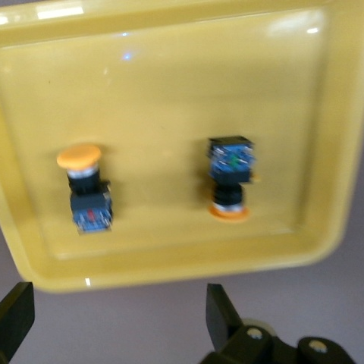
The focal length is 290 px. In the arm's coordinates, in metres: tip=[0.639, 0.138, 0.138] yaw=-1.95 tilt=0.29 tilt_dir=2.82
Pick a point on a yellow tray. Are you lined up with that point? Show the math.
Yellow tray: pixel (155, 98)
Where the gripper would land: (128, 185)
Error right in the image ≈ 0.027 m
Error up in the image ≈ 0.085 m
Image right, in the arm's axes = (cos(yaw), sin(yaw)) = (cos(-1.95), sin(-1.95)) = (-0.370, -0.929)
Image up, in the arm's axes = (-sin(yaw), cos(yaw)) = (0.929, -0.370)
Move = error right * image right + error up * image up = 0.027 * (-0.370, -0.929) + 0.085 * (0.929, -0.370) = (0.069, -0.057) m
Target = tip + move = (0.639, 0.138) + (0.069, -0.057) = (0.708, 0.081) m
Distance to move = sqrt(0.069^2 + (-0.057)^2) = 0.089 m
Lined up (within 0.02 m)? 0.089 >= 0.02, so no
